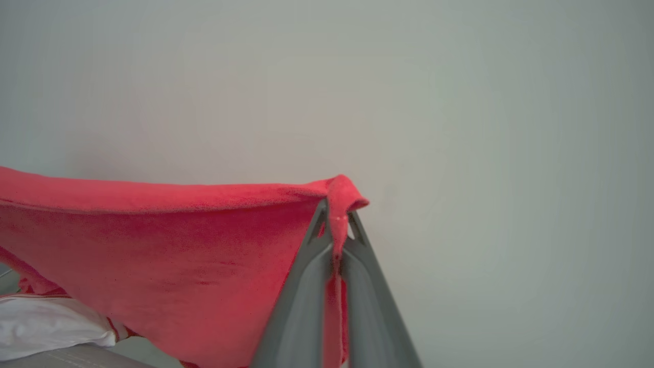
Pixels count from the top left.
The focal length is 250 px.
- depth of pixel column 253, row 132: 34.3 cm
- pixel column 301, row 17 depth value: 29.3 cm
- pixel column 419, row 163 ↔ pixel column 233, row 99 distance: 25.5 cm
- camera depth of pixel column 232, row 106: 33.6 cm
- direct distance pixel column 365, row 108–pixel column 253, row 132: 15.3 cm
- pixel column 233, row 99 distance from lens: 33.2 cm
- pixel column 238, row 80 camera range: 32.1 cm
